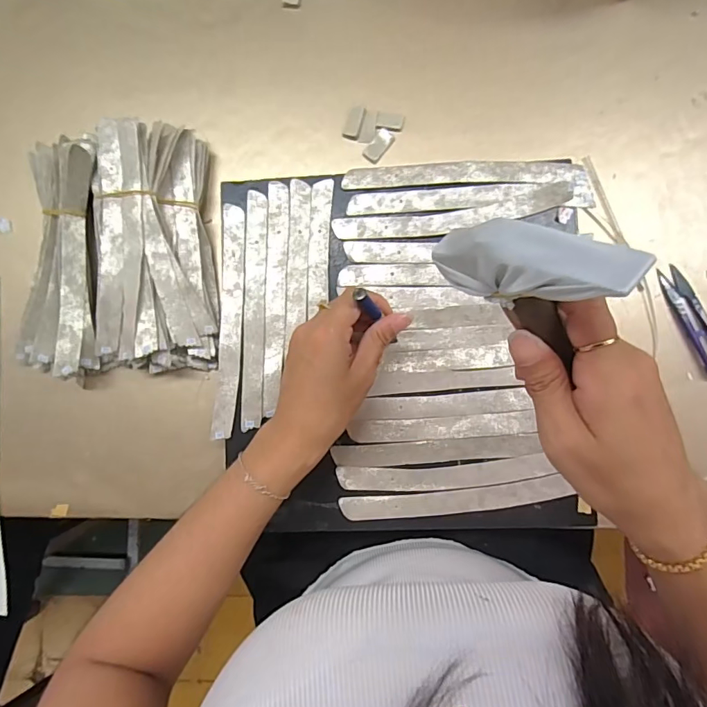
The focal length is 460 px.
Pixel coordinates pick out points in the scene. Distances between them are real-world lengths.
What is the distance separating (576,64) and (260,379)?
400mm

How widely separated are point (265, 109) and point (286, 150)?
0.045 meters

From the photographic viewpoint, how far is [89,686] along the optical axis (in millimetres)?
272

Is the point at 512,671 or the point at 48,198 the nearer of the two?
the point at 512,671

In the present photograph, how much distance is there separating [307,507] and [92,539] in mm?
996

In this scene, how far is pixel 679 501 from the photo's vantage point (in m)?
0.227

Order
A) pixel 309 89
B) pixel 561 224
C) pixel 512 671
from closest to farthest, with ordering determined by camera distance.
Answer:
pixel 512 671
pixel 561 224
pixel 309 89

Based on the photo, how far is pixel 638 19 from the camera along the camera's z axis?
419 mm

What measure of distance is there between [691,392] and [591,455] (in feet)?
0.839

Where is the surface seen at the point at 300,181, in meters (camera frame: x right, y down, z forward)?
(-0.046, -0.148, 0.401)

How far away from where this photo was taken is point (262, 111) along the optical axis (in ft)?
1.429

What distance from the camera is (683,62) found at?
1.366ft

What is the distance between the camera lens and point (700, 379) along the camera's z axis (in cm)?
39.4

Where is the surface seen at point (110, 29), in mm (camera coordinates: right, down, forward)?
(-233, -311, 447)

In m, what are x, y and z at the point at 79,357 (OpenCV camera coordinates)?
(-0.237, 0.003, 0.402)

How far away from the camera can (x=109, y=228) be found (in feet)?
1.281

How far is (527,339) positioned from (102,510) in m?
0.394

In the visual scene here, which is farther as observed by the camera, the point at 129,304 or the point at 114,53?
the point at 114,53

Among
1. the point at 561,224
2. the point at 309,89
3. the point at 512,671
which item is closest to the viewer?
the point at 512,671

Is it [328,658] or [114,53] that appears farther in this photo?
[114,53]

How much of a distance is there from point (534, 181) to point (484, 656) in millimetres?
344

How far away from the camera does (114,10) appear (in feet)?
1.468

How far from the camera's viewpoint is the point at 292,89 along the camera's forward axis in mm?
434
